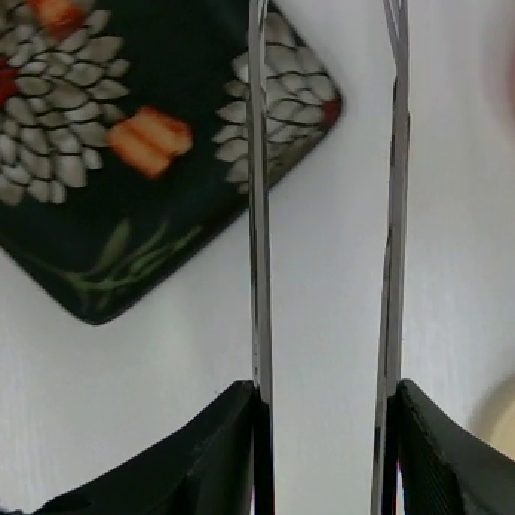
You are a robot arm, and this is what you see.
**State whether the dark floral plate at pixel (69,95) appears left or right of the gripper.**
left

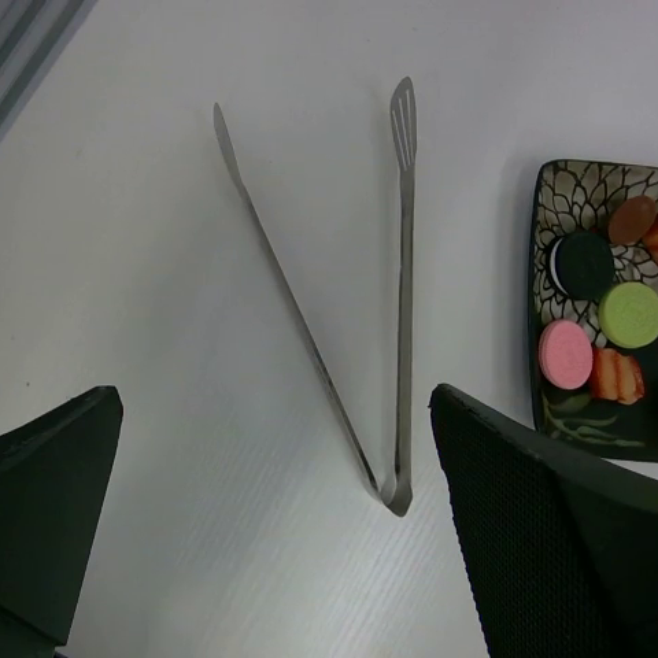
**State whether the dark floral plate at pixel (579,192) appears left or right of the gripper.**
right

